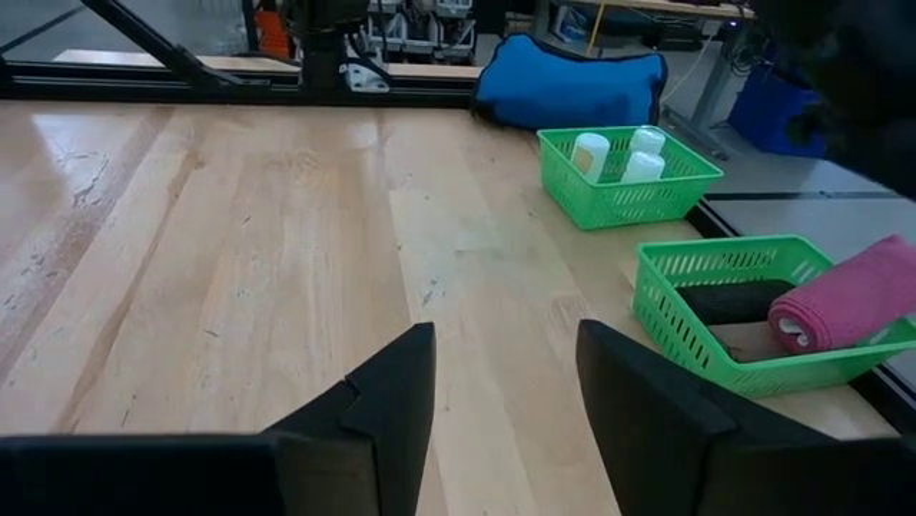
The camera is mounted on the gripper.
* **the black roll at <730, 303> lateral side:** right
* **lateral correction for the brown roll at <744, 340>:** right
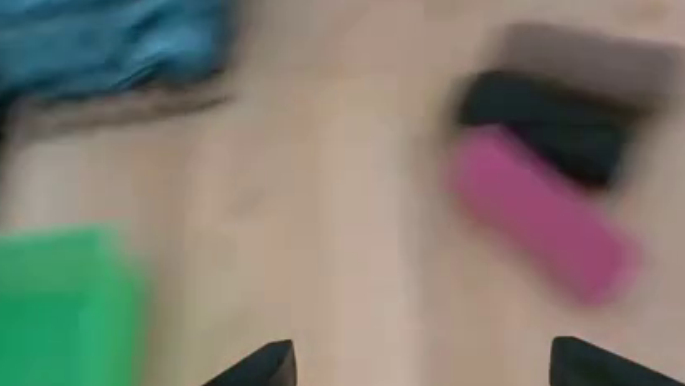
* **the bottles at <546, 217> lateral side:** right
